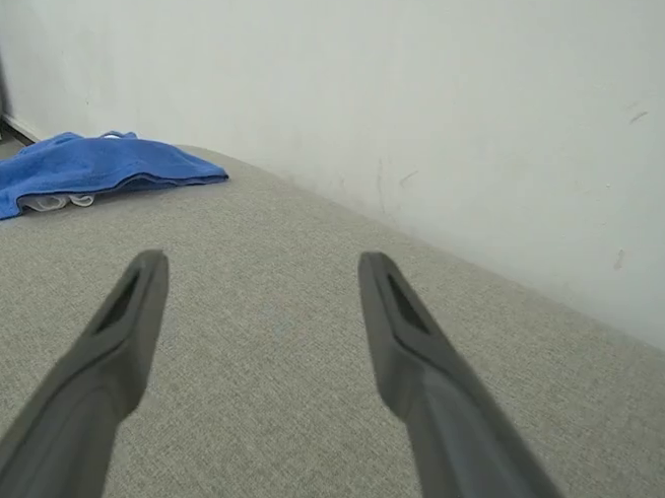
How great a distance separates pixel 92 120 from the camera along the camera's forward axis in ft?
3.575

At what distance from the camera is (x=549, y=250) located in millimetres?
511

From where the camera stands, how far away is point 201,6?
0.712 m

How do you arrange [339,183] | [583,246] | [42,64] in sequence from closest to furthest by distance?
[583,246] < [339,183] < [42,64]

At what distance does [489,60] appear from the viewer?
48.0cm

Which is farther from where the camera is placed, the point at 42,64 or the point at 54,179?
the point at 42,64

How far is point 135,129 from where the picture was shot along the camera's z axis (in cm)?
96.8

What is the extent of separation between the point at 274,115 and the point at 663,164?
455mm

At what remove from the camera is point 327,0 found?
569mm

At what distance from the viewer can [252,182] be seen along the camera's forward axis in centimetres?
53.1

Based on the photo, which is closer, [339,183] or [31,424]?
[31,424]

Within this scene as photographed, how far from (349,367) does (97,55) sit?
96.2 cm

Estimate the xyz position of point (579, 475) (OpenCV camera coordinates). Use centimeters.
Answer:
(11.4, 10.5, 24.5)

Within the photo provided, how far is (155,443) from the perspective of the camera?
0.231 meters

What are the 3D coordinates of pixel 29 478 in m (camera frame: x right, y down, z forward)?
(-0.038, 0.029, 0.057)

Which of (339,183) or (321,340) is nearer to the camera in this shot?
(321,340)

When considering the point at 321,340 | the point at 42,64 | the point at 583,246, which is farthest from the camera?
the point at 42,64

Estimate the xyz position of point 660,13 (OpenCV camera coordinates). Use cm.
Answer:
(23.9, -17.3, 38.6)

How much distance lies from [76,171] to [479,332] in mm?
368

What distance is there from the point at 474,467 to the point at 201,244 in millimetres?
345

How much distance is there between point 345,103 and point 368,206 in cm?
13.1

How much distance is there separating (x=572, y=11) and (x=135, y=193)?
41.3cm

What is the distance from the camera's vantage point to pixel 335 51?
0.590 meters
